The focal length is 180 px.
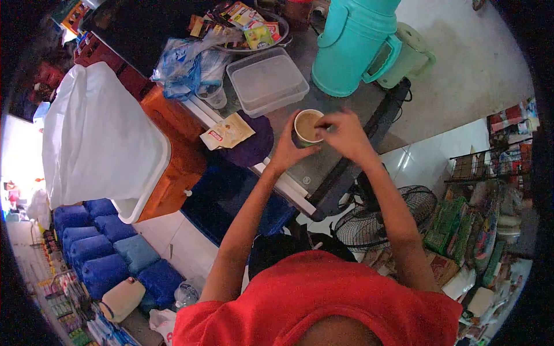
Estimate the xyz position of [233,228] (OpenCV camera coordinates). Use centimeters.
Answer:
(-8.6, 11.9, 35.4)

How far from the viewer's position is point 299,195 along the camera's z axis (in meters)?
0.450

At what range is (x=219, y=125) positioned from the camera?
44.6 centimetres

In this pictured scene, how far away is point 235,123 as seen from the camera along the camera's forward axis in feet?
1.503

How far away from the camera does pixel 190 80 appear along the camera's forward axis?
0.444 meters

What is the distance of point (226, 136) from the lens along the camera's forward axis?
0.443 meters

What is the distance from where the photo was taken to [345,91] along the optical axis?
0.475 metres

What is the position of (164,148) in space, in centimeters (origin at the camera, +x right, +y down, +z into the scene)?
(-34.3, -7.2, 47.4)

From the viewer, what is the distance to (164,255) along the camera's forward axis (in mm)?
1308

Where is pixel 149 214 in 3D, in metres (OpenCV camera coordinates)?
(-0.463, 0.157, 0.519)

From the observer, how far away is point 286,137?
39.9 cm

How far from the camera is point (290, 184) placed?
45.8cm
